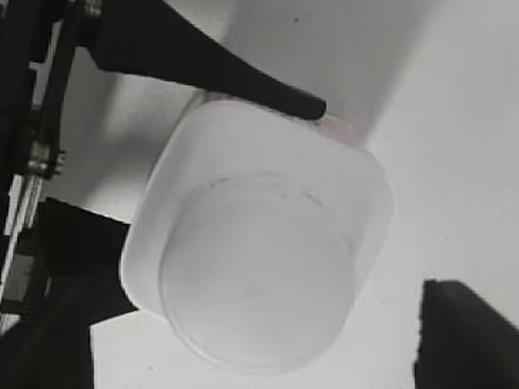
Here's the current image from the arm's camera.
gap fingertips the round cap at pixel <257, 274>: 0.016m
